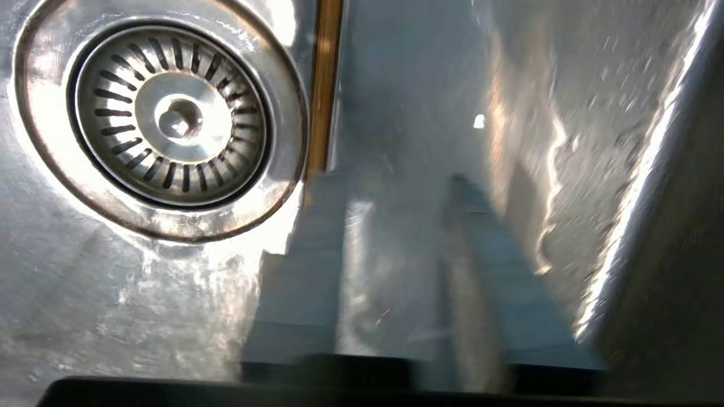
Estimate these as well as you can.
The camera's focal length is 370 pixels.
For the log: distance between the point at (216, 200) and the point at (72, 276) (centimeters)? 8.8
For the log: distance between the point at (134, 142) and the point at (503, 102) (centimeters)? 17.6
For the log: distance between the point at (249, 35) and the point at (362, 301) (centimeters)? 14.9
